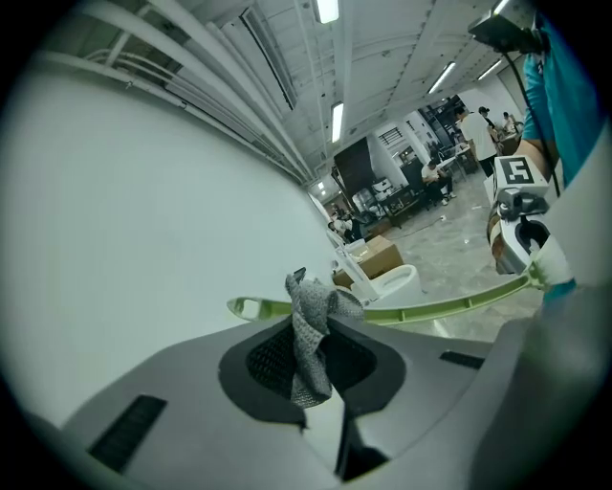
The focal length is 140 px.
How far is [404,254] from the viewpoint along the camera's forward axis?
91.28 inches

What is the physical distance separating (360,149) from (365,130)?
30.80 inches

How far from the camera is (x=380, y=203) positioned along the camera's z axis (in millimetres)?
3784

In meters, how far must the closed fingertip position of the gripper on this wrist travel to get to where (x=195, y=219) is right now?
0.598

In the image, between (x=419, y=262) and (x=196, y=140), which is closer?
(x=196, y=140)

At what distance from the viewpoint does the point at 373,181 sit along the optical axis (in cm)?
461.0

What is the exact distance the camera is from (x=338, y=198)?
5.164 m

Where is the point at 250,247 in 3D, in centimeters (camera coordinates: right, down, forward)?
(-27.9, 1.3, 71.2)

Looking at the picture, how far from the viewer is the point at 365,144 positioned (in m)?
3.883

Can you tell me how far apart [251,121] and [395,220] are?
157.18 inches

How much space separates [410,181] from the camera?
3217 mm

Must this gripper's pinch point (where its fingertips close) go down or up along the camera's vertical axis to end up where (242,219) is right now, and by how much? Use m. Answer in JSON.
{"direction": "up", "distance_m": 0.198}

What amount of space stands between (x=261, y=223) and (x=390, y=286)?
1340 millimetres

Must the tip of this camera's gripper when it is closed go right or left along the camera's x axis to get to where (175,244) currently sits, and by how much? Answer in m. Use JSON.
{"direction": "left", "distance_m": 0.417}

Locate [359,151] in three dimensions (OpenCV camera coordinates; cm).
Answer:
(174.7, -300.7, 403.4)

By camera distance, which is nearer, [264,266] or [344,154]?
[264,266]

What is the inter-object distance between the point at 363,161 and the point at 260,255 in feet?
16.472

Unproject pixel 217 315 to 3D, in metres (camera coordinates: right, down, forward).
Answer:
(-0.266, 0.216, 0.378)

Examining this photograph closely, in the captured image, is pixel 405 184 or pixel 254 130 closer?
pixel 254 130

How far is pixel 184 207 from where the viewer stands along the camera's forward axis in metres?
0.459

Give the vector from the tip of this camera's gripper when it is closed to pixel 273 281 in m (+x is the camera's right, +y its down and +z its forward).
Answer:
(-0.168, 0.139, 0.621)

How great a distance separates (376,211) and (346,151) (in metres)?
2.123

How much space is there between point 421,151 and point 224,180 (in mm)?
4795

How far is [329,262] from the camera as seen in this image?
2029 millimetres

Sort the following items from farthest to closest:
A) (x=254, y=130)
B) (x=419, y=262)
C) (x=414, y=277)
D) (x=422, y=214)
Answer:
(x=422, y=214)
(x=419, y=262)
(x=254, y=130)
(x=414, y=277)

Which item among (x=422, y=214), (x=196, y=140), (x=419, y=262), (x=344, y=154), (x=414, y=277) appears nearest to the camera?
(x=196, y=140)

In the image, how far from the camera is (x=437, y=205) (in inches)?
116.66
